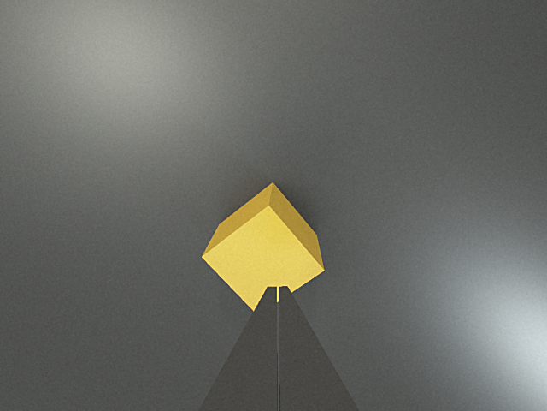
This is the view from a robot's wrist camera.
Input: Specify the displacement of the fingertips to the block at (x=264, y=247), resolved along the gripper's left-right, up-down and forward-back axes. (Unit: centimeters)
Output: left 0.6, then up 0.5, then forward 3.1
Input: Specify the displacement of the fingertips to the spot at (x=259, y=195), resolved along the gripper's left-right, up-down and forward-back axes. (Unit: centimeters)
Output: left 1.0, then up 1.8, then forward 6.6
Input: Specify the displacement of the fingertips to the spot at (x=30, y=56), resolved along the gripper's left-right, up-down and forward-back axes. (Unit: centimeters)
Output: left 12.9, then up 8.9, then forward 8.2
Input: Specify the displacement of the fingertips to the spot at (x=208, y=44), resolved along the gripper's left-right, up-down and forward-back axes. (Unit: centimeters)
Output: left 3.5, then up 9.4, then forward 7.9
